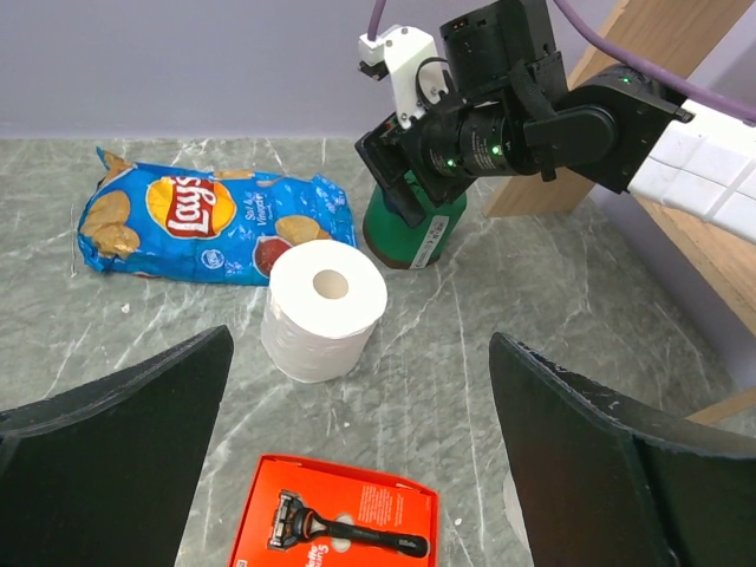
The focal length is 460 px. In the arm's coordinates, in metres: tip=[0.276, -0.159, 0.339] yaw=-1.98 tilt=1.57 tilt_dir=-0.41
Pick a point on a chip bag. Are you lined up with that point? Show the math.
Chip bag: pixel (161, 221)
Going straight down, the gripper lands at: (259, 536)
Offset right in the image ≈ -0.160 m
Offset up in the image ≈ 0.289 m
Image right, in the arm's axes = (cos(yaw), sin(yaw)) = (cos(-1.98), sin(-1.98)) = (-0.398, -0.917)
Image up, in the arm's axes = (-sin(yaw), cos(yaw)) = (0.917, -0.398)
Move = offset right × image right + offset up × image up = -0.160 × (-0.398, -0.917) + 0.289 × (0.917, -0.398) = (0.329, 0.032) m
Goal = tip + move = (0.276, -0.159) + (0.329, 0.032) = (0.605, -0.127) m
Length of the move = √(0.329² + 0.032²) = 0.331 m
Lined up (within 0.02 m)? 0.331 ≥ 0.02, so no
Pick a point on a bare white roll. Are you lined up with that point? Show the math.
Bare white roll: pixel (326, 292)
Going straight down, the gripper lands at: (259, 536)
Offset right in the image ≈ 0.022 m
Offset up in the image ≈ 0.203 m
Image right, in the arm's axes = (cos(yaw), sin(yaw)) = (cos(-1.98), sin(-1.98)) = (-0.398, -0.917)
Image up, in the arm's axes = (-sin(yaw), cos(yaw)) = (0.917, -0.398)
Move = offset right × image right + offset up × image up = 0.022 × (-0.398, -0.917) + 0.203 × (0.917, -0.398) = (0.177, -0.101) m
Goal = tip + move = (0.276, -0.159) + (0.177, -0.101) = (0.453, -0.260) m
Length of the move = √(0.177² + (-0.101)²) = 0.204 m
Lined up (within 0.02 m)? 0.204 ≥ 0.02, so no
